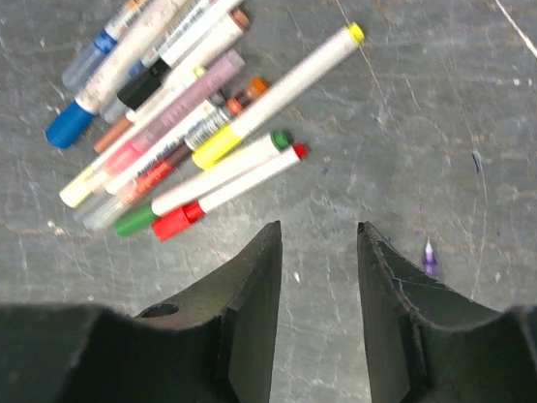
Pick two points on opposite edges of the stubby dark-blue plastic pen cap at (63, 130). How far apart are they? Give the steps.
Real size ~ 3.0 cm
Edge pixels: (52, 145), (82, 109)
Apparent size = sqrt((82 - 52)**2 + (145 - 109)**2) = 47 px
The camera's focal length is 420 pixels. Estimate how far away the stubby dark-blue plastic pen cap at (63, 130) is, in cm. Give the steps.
Depth = focal length * real size / apparent size = 420 * 3.0 / 47 = 26.8 cm
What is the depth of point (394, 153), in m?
0.243
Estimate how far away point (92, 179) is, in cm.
25.2
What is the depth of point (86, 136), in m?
0.265
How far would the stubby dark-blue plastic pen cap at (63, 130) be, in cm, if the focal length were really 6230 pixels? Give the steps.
Depth = focal length * real size / apparent size = 6230 * 3.0 / 47 = 397.7 cm
